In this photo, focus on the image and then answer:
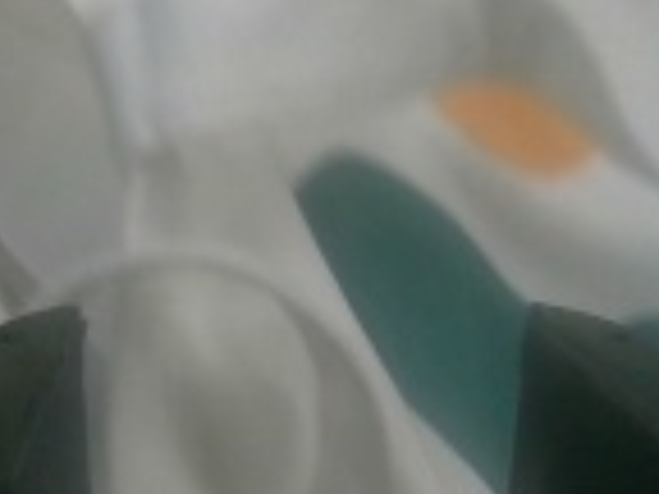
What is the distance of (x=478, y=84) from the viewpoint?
0.787 ft

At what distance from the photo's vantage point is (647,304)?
0.222 meters

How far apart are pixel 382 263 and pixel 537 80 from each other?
0.076 meters

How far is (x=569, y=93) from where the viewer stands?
25.5cm

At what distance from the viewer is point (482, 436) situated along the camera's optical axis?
7.54 inches

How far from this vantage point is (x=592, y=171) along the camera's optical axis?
242mm

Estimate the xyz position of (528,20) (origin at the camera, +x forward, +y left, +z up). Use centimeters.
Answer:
(26.1, -4.9, 5.6)

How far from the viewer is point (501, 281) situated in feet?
0.679

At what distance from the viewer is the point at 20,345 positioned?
0.090 m

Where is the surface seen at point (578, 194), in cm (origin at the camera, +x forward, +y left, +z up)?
(23.6, -5.6, 1.1)

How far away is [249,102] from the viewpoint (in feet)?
0.679

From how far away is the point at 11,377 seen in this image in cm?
8.4

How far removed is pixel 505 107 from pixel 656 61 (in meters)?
0.050

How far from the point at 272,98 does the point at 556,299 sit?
72 millimetres

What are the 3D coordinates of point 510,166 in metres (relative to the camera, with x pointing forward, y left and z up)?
(0.229, -0.039, 0.017)
